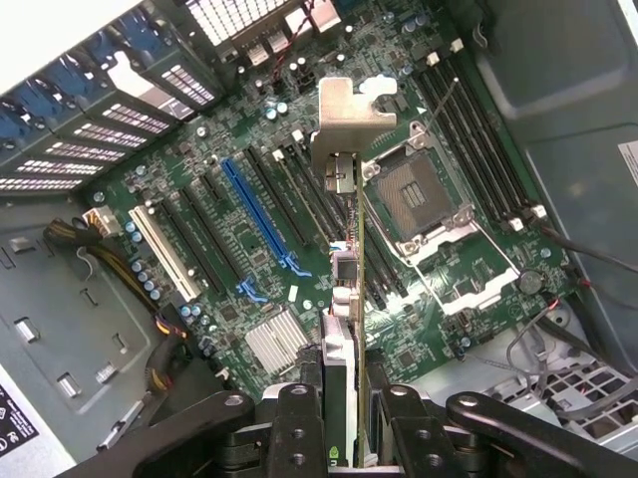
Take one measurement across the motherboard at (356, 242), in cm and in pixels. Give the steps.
Actual span: about 29.6 cm
Edge pixels: (240, 68), (438, 365)
Span in pixels = sqrt((438 - 240)^2 + (365 - 68)^2) = 357 px
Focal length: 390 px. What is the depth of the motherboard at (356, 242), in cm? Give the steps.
Distance = focal length * actual span / span in pixels = 390 * 29.6 / 357 = 32.3 cm
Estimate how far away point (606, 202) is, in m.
0.25
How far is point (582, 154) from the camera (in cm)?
25.2
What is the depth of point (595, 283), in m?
0.32
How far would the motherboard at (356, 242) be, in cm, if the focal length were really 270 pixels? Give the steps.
Distance = focal length * actual span / span in pixels = 270 * 29.6 / 357 = 22.4 cm
